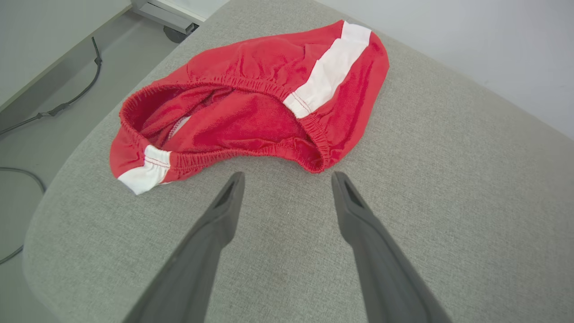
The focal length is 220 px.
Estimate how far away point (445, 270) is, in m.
0.19
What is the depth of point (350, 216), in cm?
8.0
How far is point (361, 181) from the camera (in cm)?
21.3
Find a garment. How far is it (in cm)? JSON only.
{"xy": [271, 95], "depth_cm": 19.5}
